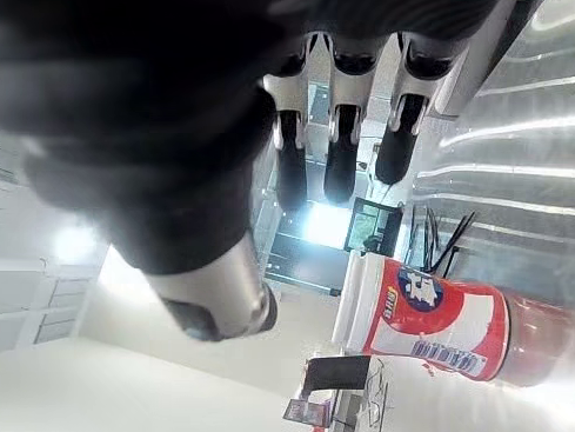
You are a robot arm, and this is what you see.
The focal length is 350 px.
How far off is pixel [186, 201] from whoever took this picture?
6.1 cm
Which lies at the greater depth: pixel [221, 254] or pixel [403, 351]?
Pixel [403, 351]
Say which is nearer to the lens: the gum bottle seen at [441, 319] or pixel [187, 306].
Pixel [187, 306]
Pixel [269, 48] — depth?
5.3 cm
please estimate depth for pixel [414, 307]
18.9 cm
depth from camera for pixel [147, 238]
6.5 cm
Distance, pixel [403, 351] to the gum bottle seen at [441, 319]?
2.7 cm
